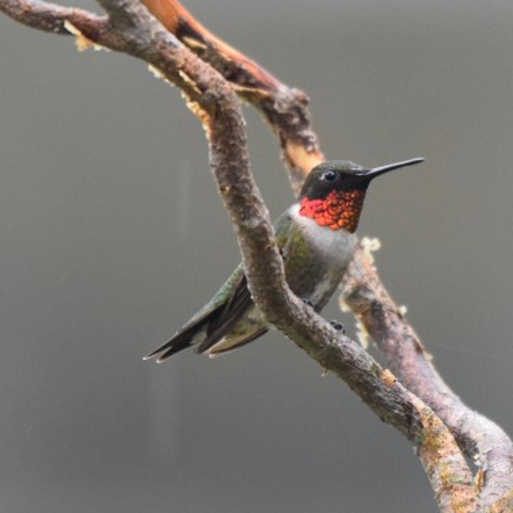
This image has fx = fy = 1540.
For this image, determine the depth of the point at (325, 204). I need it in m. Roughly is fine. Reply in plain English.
The depth of the point at (325, 204) is 0.38 m.
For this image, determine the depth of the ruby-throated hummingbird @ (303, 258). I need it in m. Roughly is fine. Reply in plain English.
The depth of the ruby-throated hummingbird @ (303, 258) is 0.38 m.
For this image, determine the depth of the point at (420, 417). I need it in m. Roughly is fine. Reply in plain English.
The depth of the point at (420, 417) is 0.33 m.
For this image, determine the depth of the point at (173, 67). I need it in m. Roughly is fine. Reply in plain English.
The depth of the point at (173, 67) is 0.27 m.
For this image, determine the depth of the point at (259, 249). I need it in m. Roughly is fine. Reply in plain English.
The depth of the point at (259, 249) is 0.29 m.
